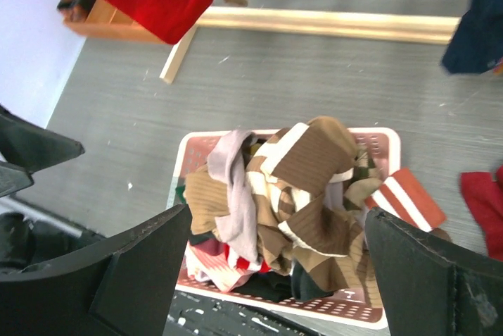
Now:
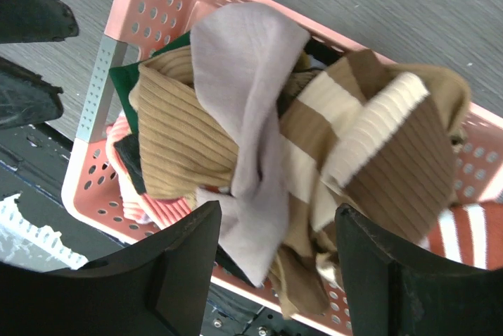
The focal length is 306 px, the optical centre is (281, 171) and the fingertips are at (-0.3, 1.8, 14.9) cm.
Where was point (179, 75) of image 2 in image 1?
[202, 170]
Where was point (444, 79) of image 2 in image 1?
[321, 120]
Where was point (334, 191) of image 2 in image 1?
[274, 182]
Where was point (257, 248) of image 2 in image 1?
[241, 224]
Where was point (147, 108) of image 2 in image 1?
[189, 188]
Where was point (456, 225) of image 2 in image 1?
[384, 194]
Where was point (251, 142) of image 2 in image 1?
[227, 174]
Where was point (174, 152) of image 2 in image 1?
[202, 204]
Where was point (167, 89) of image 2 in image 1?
[196, 176]
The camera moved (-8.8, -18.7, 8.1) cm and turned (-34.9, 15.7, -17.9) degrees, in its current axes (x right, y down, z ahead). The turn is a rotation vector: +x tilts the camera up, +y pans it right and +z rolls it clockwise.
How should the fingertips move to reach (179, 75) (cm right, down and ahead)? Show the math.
Same point in image 1: (202, 170)
Lens distortion: small
Corrected for the turn = (202, 170) rotated by (34.9, -15.7, 17.9) degrees = (108, -115)
Shift in y = -115 - 75 = -190 px
Pixels from centre = -115 - 171 = -286 px
Depth = (focal length * move down - pixels from centre * move ahead) / shift = (306 * (-18.7) - (-286) * 8.1) / (-190) = (-5722.2 - (-2316.6)) / (-190) = -3405.6 / (-190) = 17.9 cm
Right of the camera = (x - centre x) * depth / focal length = (179 - 281) * 17.9 / 306 = -6.0 cm
Down from the camera = (y - centre y) * depth / focal length = (75 - 171) * 17.9 / 306 = -5.6 cm
From the fingertips = (right, down, depth) - fingertips = (-6.0, -5.6, 17.9) - (-0.3, 1.8, 14.9) = (-5.7, -7.4, 3.0) cm
Would closing now pinch that exact spot? no
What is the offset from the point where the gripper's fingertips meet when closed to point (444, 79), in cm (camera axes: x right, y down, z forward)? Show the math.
Same point in image 1: (321, 120)
Lens distortion: small
Corrected for the turn = (321, 120) rotated by (34.9, -15.7, 17.9) degrees = (290, -116)
Shift in y = -116 - 79 = -195 px
Pixels from centre = -116 - 171 = -287 px
Depth = (focal length * move down - pixels from centre * move ahead) / shift = (306 * (-18.7) - (-287) * 8.1) / (-195) = (-5722.2 - (-2324.7)) / (-195) = -3397.5 / (-195) = 17.4 cm
Right of the camera = (x - centre x) * depth / focal length = (444 - 281) * 17.4 / 306 = 9.3 cm
Down from the camera = (y - centre y) * depth / focal length = (79 - 171) * 17.4 / 306 = -5.2 cm
From the fingertips = (right, down, depth) - fingertips = (9.3, -5.2, 17.4) - (-0.3, 1.8, 14.9) = (9.6, -7.0, 2.5) cm
Would closing now pinch that exact spot? no
